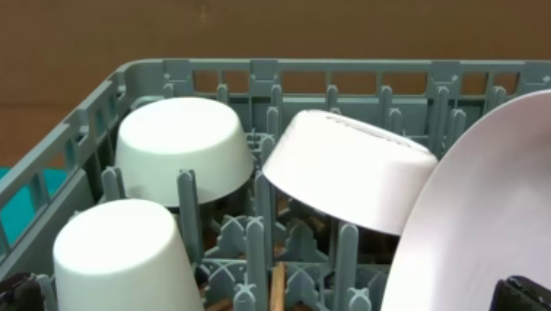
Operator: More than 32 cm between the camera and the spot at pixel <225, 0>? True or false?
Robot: True
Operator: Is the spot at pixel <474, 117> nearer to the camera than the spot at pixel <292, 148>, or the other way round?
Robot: The spot at pixel <292, 148>
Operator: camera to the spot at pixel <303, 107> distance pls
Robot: About 51.3 cm
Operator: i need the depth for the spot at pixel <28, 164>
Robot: About 31.6 cm
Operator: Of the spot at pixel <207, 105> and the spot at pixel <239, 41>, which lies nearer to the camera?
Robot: The spot at pixel <207, 105>
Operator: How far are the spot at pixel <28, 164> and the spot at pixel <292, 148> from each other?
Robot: About 17.9 cm
